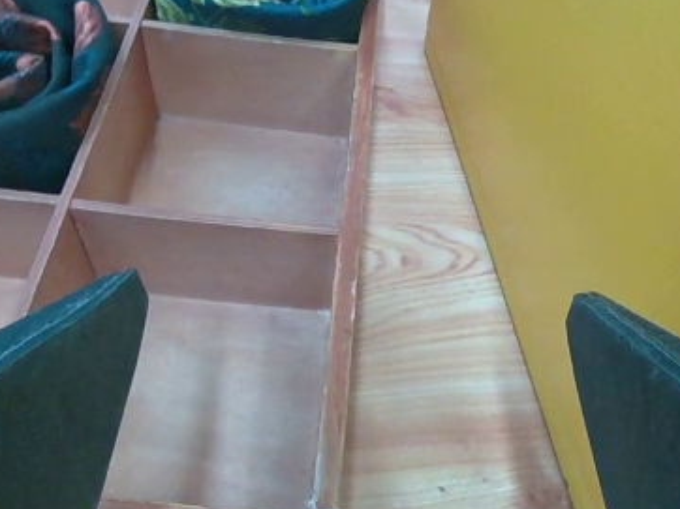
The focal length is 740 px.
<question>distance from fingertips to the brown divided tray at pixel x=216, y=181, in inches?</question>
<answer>5.9 inches</answer>
